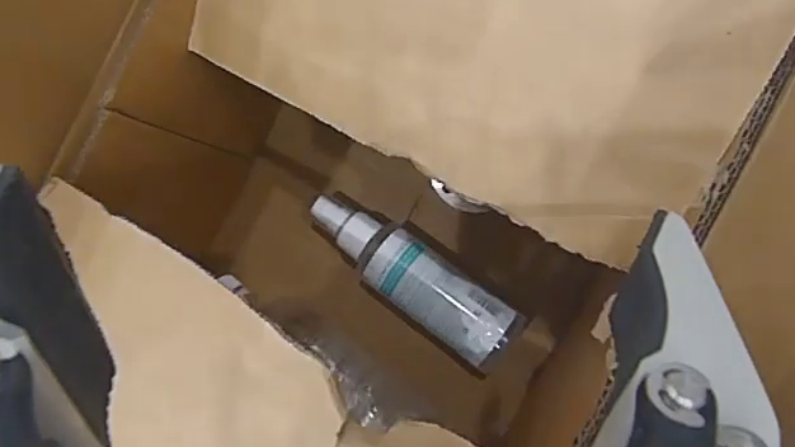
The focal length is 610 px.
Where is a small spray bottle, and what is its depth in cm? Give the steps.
Position in the image: (429, 286)
Opposite edges: (315, 201), (503, 348)
Apparent span = sqrt((503 - 315)^2 + (348 - 201)^2) = 239 px
True span: about 13.6 cm
Depth = focal length * true span / apparent span = 610 * 13.6 / 239 = 34.7 cm
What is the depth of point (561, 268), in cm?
34.4
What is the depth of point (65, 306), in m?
0.10
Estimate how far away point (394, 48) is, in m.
0.25
